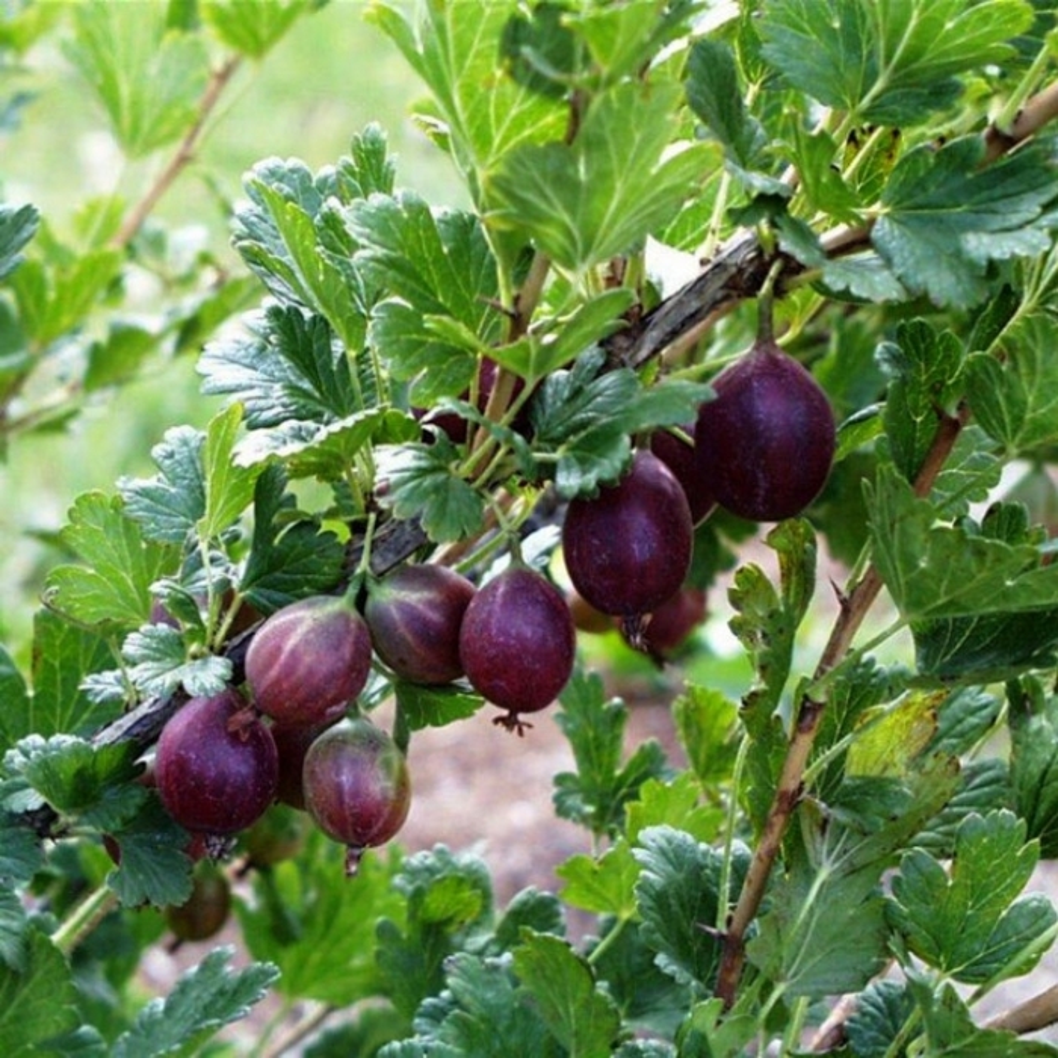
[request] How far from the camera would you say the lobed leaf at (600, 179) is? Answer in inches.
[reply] Its depth is about 12.0 inches.
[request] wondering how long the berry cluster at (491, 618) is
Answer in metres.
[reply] I'd say 0.107 metres.
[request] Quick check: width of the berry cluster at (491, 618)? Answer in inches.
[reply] Close to 1.8 inches.
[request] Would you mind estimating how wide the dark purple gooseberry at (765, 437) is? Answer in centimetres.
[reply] I'd say 1.9 centimetres.
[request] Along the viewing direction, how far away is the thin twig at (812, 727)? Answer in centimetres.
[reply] Close to 34.4 centimetres.
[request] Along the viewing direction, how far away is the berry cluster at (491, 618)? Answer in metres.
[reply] I'd say 0.334 metres.
